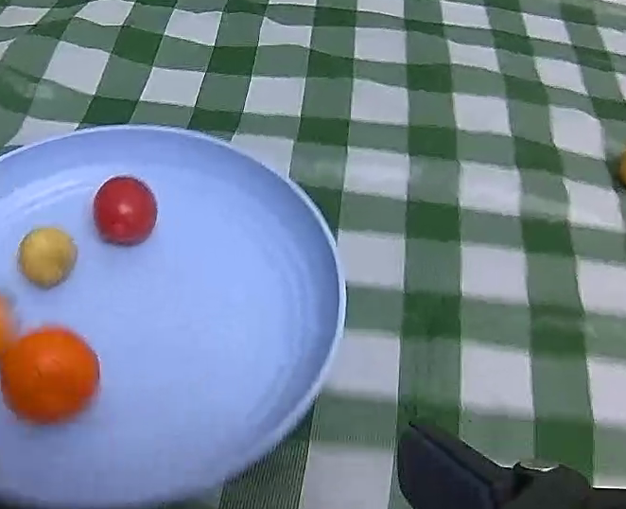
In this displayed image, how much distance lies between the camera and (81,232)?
318mm

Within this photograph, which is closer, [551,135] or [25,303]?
[25,303]

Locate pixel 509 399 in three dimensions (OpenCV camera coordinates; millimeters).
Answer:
(83, 59, 284)

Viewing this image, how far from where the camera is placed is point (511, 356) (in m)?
0.298

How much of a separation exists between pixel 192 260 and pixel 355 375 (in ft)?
0.292

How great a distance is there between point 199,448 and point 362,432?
0.063 meters

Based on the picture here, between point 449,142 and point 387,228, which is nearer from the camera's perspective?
point 387,228

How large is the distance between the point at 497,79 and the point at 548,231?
119 millimetres

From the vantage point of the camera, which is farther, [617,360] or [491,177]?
[491,177]

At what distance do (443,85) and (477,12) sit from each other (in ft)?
0.333

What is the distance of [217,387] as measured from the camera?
27.2cm

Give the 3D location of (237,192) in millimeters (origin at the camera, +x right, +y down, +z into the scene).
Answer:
(-35, -29, 331)

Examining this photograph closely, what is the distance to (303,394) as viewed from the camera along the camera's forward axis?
255mm

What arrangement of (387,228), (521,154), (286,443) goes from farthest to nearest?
(521,154) > (387,228) > (286,443)

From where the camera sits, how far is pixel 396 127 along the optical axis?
388 mm

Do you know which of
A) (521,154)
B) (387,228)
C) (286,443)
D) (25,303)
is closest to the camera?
(286,443)

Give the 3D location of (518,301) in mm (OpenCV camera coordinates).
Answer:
(96, 21, 318)

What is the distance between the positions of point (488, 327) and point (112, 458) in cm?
16.9

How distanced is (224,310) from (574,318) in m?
0.161

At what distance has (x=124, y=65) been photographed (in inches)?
16.07

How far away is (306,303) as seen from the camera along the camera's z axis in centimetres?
29.5

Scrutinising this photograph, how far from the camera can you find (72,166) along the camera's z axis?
33.5cm

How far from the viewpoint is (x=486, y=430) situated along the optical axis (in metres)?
0.274
